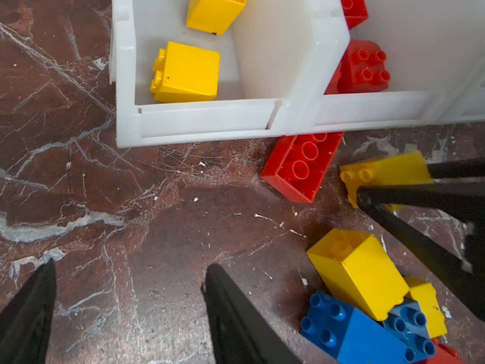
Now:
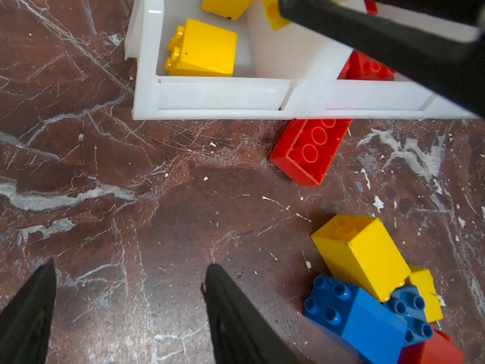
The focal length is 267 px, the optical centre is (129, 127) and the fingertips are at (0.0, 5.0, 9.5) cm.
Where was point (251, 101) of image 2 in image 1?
[236, 122]
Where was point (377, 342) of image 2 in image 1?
[374, 363]
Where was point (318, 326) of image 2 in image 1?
[315, 346]
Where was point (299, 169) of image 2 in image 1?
[289, 187]
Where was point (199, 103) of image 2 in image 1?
[182, 128]
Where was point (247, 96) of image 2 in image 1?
[232, 118]
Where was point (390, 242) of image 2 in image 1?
[386, 258]
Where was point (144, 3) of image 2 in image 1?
[116, 39]
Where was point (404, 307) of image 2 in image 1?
[404, 324]
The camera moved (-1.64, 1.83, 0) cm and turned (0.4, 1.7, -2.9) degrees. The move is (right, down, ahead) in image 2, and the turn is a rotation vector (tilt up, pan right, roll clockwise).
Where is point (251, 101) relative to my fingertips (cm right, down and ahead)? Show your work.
In image 1: (236, 122)
Lens distortion: small
With the camera's turn undone = (236, 122) rotated by (-0.4, -1.7, 2.9) degrees = (227, 129)
Parallax in y = 129 - 101 = 28 px
Pixels from centre = 129 - 127 = 2 px
Depth = (focal length * move down - pixels from centre * move ahead) / parallax = (267 * 1.83 - 2 * 0) / 28 = (488.61 - 0) / 28 = 488.61 / 28 = 17.5 cm
Right of the camera = (x - centre x) * depth / focal length = (251 - 129) * 17.5 / 267 = 8.0 cm
Down from the camera = (y - centre y) * depth / focal length = (101 - 127) * 17.5 / 267 = -1.7 cm
Offset = (right, down, depth) - fingertips = (8.0, -1.7, 17.5) - (0.0, 5.0, 9.5) = (8.0, -6.7, 8.0) cm
Between the fingers? no
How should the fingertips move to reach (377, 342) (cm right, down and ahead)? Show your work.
In image 1: (374, 363)
Lens distortion: small
With the camera's turn undone = (374, 363) rotated by (-0.4, -1.7, 2.9) degrees = (349, 372)
Parallax in y = 372 - 342 = 30 px
Pixels from centre = 372 - 127 = 245 px
Depth = (focal length * move down - pixels from centre * move ahead) / parallax = (267 * 1.83 - 245 * 0) / 30 = (488.61 - 0) / 30 = 488.61 / 30 = 16.3 cm
Right of the camera: about 15.2 cm
Down from the camera: about 12.3 cm
Offset = (right, down, depth) - fingertips = (15.2, 12.3, 16.3) - (0.0, 5.0, 9.5) = (15.2, 7.3, 6.8) cm
Between the fingers? no
